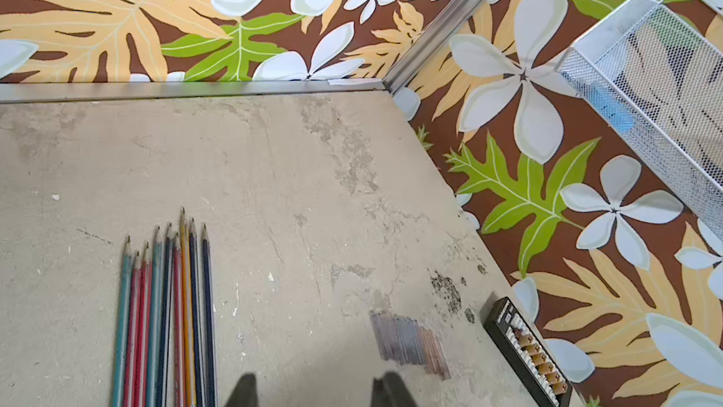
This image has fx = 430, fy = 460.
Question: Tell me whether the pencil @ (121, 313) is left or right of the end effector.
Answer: Easy: left.

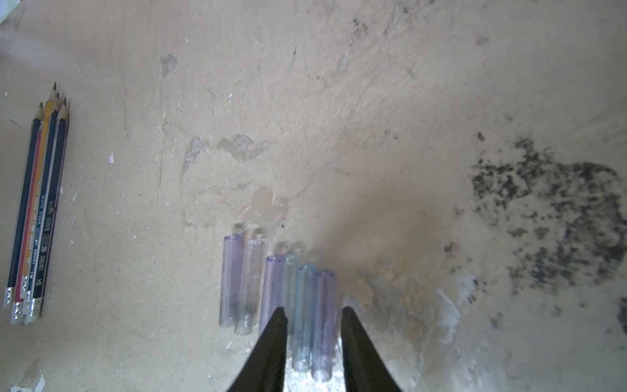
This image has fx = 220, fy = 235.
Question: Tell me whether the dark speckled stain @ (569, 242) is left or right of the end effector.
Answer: Easy: right.

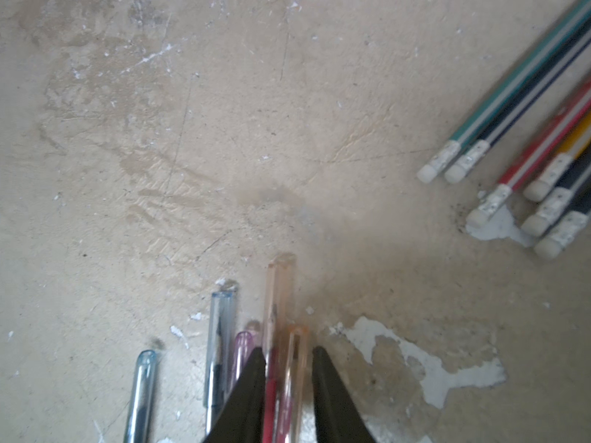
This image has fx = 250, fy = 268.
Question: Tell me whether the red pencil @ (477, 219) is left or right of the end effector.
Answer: Easy: right.

